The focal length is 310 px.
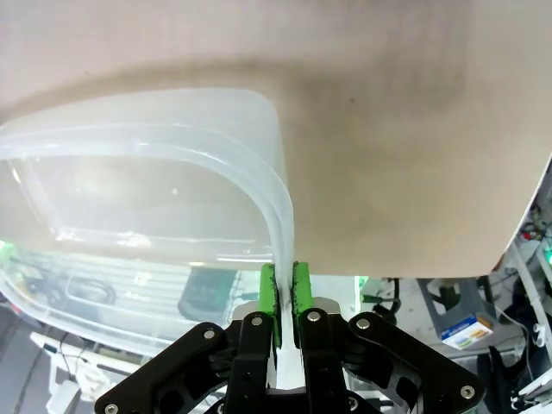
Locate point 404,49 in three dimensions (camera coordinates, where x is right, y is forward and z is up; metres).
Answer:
(0.077, 0.161, 0.099)

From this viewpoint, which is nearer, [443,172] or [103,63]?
[103,63]

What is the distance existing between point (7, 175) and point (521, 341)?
314.3cm

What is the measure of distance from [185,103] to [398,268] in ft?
0.789

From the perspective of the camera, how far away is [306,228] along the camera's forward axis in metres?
0.268

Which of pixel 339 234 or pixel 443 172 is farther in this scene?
pixel 339 234

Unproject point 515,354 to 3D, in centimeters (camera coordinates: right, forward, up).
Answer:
(209.0, 196.7, -122.7)

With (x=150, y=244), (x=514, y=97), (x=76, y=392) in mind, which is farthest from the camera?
(x=76, y=392)

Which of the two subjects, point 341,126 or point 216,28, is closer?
point 216,28

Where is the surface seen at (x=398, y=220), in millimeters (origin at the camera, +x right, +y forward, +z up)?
(103, 251, -6)

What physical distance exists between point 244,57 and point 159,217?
14.2 cm

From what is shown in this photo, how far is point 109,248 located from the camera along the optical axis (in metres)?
0.272

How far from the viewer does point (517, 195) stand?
0.710 ft

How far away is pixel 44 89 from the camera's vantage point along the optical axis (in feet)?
0.647

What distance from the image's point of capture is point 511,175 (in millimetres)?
205

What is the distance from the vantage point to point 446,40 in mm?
151

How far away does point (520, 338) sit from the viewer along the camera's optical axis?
1.919 metres

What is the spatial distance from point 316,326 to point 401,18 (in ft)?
0.559

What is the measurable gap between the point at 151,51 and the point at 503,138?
0.257 meters

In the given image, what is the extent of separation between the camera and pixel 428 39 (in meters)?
0.154

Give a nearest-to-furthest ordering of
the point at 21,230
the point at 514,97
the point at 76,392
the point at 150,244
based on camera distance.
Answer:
the point at 514,97 → the point at 150,244 → the point at 21,230 → the point at 76,392

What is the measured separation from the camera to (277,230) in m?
0.123

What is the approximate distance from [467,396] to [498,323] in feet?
7.985
